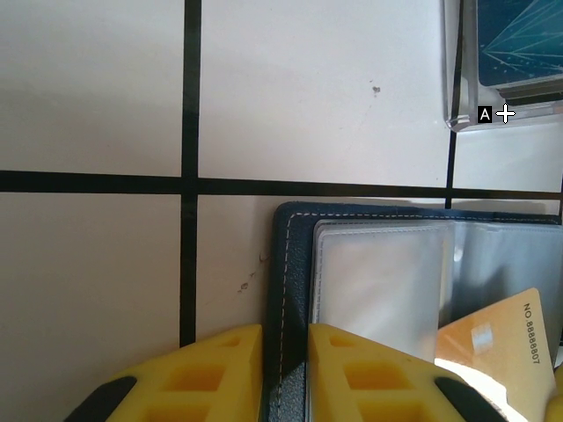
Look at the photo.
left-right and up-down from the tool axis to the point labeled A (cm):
right 8.0, up 4.9
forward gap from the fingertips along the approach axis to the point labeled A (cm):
5.9
